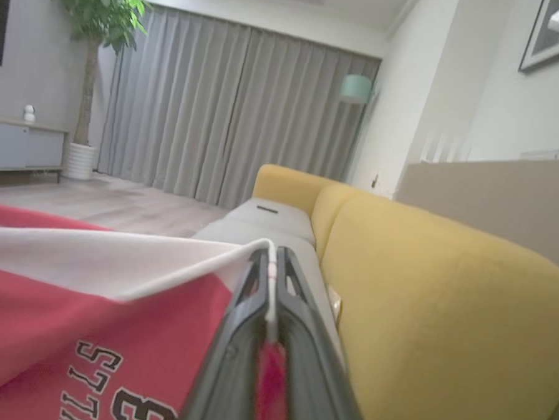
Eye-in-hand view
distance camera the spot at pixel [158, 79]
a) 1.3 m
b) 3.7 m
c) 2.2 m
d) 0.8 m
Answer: b
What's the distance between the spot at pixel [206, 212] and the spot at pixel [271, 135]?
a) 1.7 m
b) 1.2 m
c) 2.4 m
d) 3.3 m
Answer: b
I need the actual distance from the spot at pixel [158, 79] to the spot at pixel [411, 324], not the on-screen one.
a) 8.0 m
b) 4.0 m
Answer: b
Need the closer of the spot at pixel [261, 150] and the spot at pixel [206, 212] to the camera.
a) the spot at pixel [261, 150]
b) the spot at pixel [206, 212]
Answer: b
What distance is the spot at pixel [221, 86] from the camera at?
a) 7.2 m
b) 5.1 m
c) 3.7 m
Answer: c
